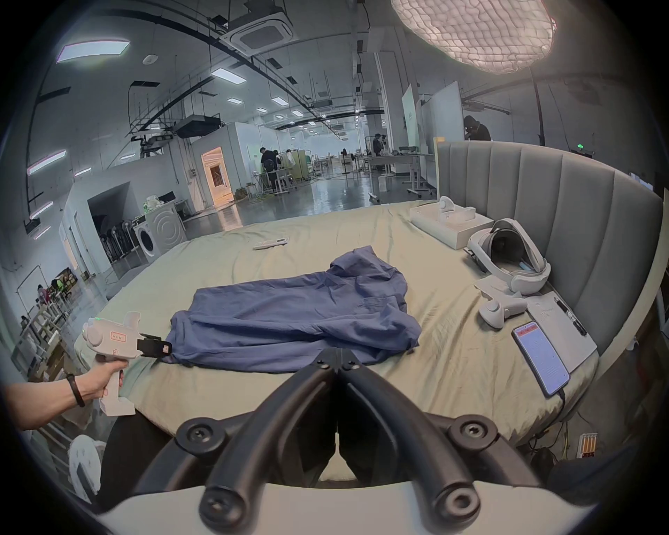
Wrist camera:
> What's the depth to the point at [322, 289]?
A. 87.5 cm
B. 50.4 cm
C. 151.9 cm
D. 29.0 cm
B.
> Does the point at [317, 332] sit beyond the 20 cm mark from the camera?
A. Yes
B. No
A.
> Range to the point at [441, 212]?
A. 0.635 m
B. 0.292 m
A.
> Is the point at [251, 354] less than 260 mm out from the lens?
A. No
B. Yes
A.
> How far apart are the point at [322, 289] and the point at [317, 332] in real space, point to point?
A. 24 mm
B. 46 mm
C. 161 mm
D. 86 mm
C.
